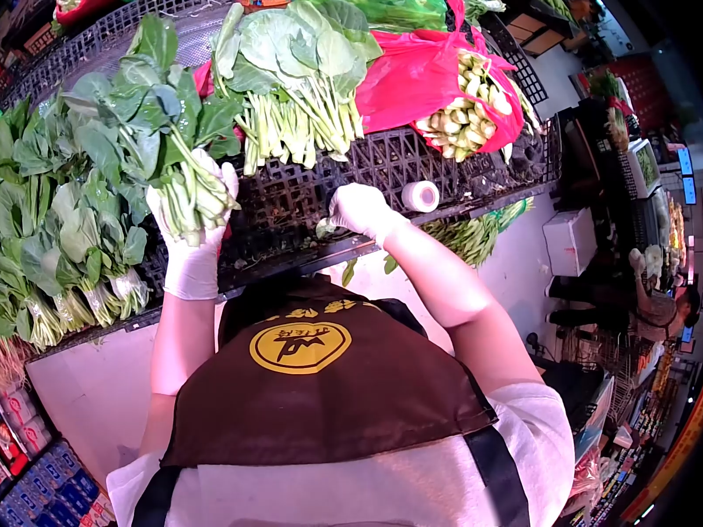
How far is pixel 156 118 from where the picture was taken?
0.512ft

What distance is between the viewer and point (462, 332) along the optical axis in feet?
0.99

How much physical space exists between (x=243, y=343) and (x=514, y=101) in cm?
58.7

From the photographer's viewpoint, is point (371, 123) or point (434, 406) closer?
point (434, 406)

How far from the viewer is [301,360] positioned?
0.665 feet

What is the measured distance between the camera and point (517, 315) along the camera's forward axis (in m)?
1.80

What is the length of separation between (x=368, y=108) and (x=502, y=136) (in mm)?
263

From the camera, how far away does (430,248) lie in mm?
325

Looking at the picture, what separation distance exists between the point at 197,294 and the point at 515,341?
1.181 ft

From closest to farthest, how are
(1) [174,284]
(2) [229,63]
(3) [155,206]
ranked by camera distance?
(3) [155,206] → (1) [174,284] → (2) [229,63]

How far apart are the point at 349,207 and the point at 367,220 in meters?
0.04

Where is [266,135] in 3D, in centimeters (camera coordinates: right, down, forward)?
(-12.4, -19.3, 35.9)

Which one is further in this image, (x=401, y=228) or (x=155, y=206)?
(x=401, y=228)

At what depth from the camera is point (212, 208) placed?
0.21 metres

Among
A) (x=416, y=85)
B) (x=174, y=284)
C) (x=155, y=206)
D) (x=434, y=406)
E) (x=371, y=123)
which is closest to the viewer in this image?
(x=434, y=406)

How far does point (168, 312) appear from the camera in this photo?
25.4cm

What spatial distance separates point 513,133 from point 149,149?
0.60 metres

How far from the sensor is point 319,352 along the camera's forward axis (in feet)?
0.69

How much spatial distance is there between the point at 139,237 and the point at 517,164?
2.965ft

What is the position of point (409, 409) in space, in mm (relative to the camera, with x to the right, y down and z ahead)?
(43, 101, 166)

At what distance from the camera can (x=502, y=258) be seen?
5.434 feet

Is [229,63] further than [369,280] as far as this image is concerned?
No

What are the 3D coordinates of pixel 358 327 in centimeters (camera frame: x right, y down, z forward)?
(0.7, 6.1, 25.4)
